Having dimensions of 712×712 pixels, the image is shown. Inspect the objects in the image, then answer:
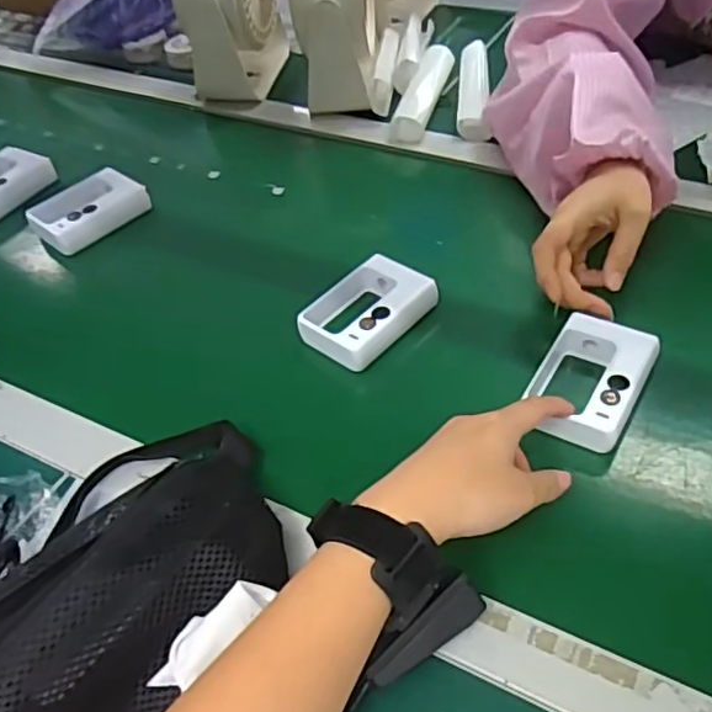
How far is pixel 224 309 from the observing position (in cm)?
61.8

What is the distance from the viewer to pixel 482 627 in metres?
0.376

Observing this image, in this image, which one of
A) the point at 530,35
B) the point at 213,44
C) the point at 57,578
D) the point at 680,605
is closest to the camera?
the point at 57,578

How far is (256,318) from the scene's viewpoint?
607 millimetres

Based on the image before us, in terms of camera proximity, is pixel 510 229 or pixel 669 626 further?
pixel 510 229

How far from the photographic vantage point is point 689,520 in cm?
40.8

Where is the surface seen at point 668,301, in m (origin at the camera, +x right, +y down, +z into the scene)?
(0.322, -0.056, 0.716)

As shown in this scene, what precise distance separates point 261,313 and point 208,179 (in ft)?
0.655

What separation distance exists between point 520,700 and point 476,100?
1.897ft

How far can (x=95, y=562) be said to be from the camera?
35.7 cm

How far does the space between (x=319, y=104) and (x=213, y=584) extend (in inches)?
21.02

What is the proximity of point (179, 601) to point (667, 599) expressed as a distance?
26.7 cm

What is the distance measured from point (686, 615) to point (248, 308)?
40.6 cm

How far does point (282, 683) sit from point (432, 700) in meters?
0.094

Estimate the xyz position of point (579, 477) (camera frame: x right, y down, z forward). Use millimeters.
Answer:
(139, 76, 433)

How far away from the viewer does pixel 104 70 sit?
0.928 m

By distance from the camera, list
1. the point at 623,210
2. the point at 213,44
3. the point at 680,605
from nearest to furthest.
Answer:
the point at 680,605
the point at 623,210
the point at 213,44

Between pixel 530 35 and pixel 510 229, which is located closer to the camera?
pixel 510 229

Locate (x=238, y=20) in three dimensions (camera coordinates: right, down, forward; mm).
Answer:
(-118, -340, 745)

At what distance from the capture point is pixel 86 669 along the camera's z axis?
34.1 cm

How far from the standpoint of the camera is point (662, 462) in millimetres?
438

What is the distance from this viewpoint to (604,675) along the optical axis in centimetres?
35.2
